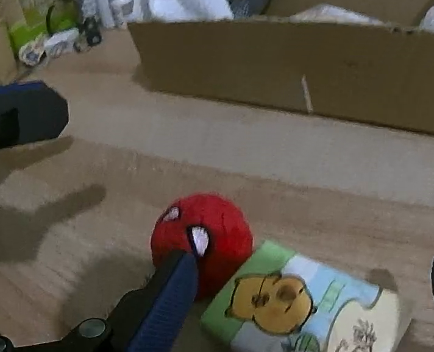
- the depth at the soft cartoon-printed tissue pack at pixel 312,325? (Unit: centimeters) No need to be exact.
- Somewhere near 11 centimeters.
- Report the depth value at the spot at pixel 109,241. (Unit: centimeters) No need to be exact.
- I'd say 20 centimeters.
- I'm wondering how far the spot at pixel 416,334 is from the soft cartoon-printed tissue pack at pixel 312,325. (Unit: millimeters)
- I'd say 46 millimeters.
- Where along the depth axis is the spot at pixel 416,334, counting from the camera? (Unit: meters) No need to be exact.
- That's 0.12 meters.
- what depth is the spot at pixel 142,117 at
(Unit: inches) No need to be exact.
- 11 inches or so.
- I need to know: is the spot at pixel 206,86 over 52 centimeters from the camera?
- No
